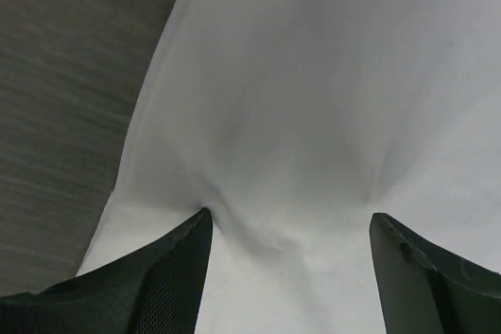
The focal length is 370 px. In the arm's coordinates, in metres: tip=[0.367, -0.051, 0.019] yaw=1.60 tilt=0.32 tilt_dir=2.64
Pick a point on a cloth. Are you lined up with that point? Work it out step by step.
Cloth: pixel (332, 84)
Going straight down, the gripper lands at: (291, 205)
Error right in the picture ≈ 0.015 m
Error up in the picture ≈ 0.053 m
Picture right, in the arm's axes = (cos(yaw), sin(yaw)) = (cos(1.60), sin(1.60)) = (-0.029, 1.000)
Picture up, in the arm's axes = (-sin(yaw), cos(yaw)) = (-1.000, -0.029)
Move = error right × picture right + error up × picture up = 0.015 × (-0.029, 1.000) + 0.053 × (-1.000, -0.029) = (-0.053, 0.013) m
Target = tip + move = (0.367, -0.051) + (-0.053, 0.013) = (0.314, -0.038) m
Distance to move = √((-0.053)² + 0.013²) = 0.055 m
Lined up (within 0.02 m)? 0.055 ≥ 0.02, so no
